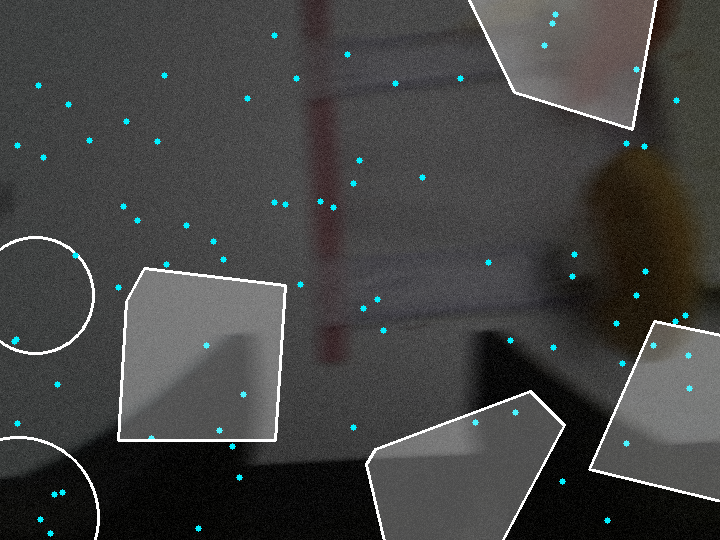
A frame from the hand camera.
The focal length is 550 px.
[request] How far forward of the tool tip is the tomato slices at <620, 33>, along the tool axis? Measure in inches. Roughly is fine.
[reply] 8
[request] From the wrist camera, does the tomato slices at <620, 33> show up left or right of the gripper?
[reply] right
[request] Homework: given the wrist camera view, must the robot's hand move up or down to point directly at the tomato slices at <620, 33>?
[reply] up
